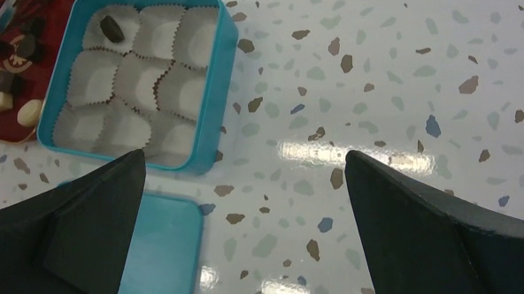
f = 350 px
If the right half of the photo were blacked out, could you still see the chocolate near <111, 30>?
yes
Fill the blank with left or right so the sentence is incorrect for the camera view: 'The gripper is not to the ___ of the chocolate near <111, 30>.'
right
